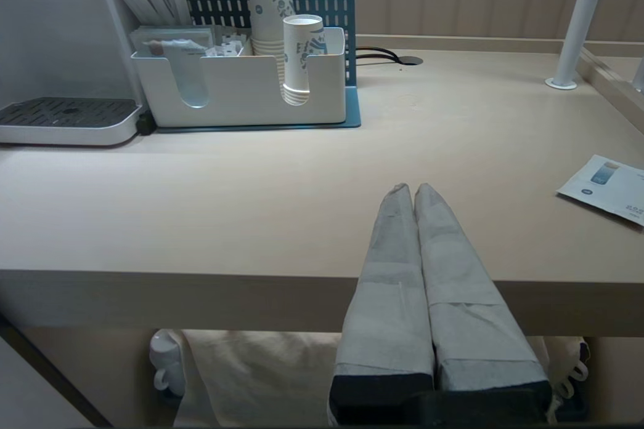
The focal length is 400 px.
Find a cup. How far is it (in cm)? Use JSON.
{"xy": [305, 36], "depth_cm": 53.4}
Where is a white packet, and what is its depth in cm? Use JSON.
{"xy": [609, 185], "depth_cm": 49.1}
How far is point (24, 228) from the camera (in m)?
0.423
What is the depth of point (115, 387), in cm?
62.6
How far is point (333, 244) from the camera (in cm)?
41.0
